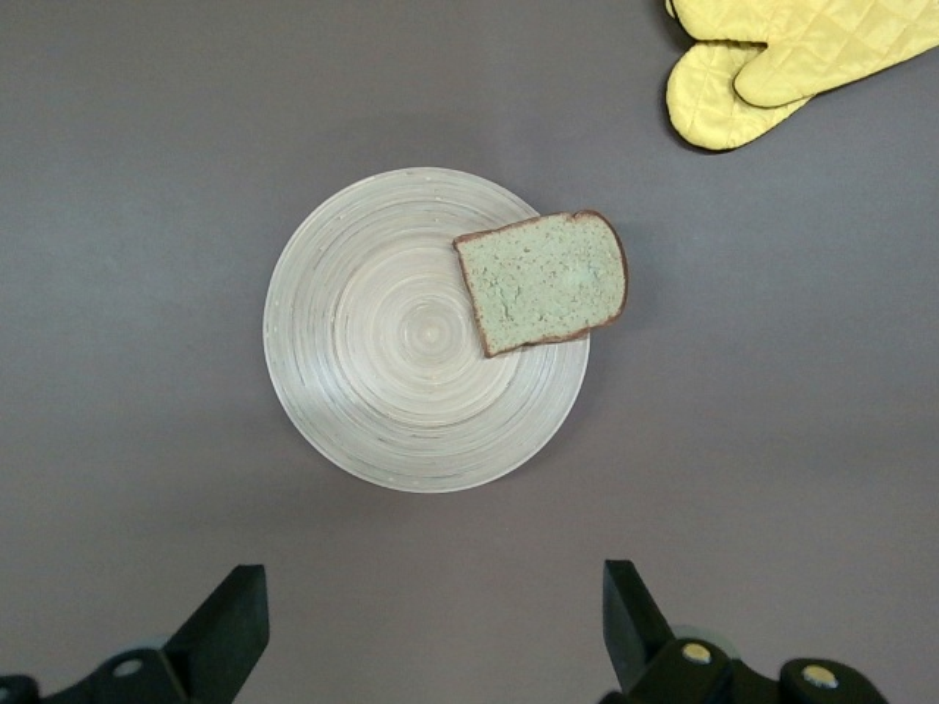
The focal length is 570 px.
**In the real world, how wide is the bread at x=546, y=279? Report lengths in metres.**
around 0.140 m

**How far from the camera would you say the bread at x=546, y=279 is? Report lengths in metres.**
around 0.498 m

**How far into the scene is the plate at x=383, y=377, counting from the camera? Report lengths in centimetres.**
around 55.6 cm

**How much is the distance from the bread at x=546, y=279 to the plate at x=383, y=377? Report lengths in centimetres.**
around 18.5 cm

